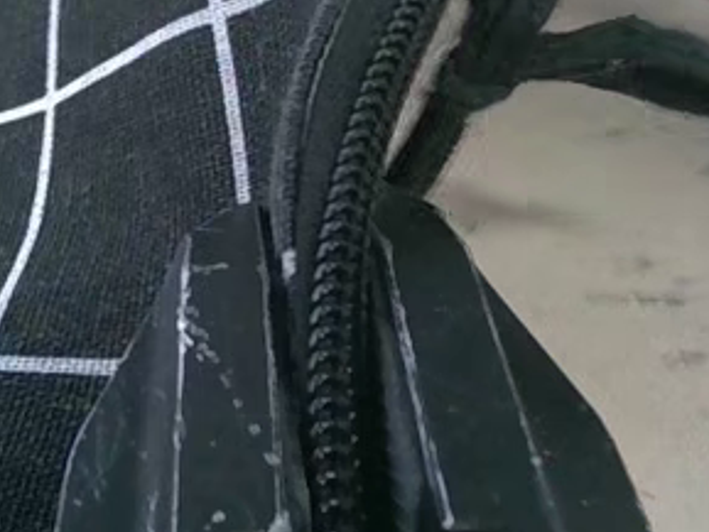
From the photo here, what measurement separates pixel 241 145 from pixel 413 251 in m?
0.035

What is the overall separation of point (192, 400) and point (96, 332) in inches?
1.96

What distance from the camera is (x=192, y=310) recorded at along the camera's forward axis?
6.9cm

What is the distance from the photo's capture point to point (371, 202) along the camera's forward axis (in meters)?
0.077

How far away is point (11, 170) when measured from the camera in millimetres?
131

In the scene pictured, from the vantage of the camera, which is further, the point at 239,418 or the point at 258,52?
the point at 258,52

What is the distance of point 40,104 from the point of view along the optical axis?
5.24 inches

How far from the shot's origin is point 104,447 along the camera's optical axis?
63mm

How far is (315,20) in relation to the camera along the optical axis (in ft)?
0.318

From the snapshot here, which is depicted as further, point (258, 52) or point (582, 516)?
point (258, 52)

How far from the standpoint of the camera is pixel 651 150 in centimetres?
18.0

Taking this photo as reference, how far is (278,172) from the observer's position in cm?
8.5

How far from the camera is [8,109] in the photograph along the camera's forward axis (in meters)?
0.139

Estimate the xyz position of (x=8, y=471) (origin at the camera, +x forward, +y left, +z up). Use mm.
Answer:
(103, 38, -23)

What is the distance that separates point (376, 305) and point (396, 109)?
18 mm

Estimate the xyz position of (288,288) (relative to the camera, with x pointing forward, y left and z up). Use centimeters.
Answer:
(7.4, 0.5, -0.2)

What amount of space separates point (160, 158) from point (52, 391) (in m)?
0.030

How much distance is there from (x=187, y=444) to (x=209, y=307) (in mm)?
12

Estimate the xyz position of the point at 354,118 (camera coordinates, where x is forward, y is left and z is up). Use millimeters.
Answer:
(78, 0, 12)
